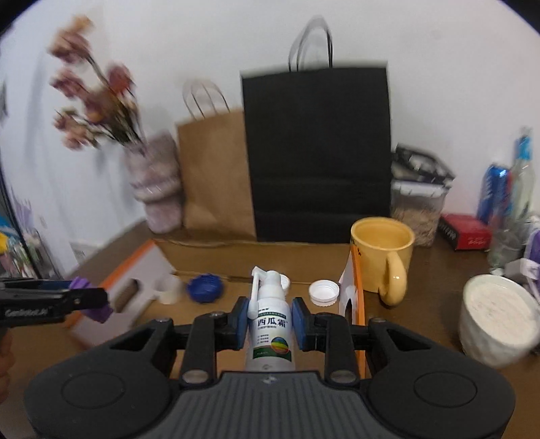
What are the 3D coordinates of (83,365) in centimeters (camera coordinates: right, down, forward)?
(-5.2, 3.4, 4.9)

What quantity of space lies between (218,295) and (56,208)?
4.178 feet

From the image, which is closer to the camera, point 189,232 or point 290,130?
point 290,130

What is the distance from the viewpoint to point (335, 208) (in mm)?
429

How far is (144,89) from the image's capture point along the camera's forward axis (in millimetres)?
526

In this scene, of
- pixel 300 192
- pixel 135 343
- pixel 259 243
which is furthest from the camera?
pixel 300 192

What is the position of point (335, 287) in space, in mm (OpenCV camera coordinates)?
(88, 60, 337)

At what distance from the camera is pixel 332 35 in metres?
0.356

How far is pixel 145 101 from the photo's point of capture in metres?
0.545

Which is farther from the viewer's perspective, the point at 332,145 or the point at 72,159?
the point at 72,159

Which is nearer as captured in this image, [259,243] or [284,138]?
[259,243]

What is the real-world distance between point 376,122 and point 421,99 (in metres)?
0.166

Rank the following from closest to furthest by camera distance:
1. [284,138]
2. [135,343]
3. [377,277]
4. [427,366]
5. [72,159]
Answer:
[427,366] → [135,343] → [377,277] → [284,138] → [72,159]

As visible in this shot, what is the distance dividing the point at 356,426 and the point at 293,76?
0.434 metres

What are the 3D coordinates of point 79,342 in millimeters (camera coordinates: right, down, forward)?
(-226, 116, 214)

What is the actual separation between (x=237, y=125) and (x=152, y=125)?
0.977ft

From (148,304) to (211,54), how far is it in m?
0.535

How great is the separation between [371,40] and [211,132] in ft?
1.272

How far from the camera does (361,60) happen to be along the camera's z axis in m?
0.369

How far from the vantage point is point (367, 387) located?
5.2 centimetres

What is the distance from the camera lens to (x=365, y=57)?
1.189ft

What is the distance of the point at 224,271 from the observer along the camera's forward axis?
40.3 centimetres

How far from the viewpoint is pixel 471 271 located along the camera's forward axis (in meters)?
0.338
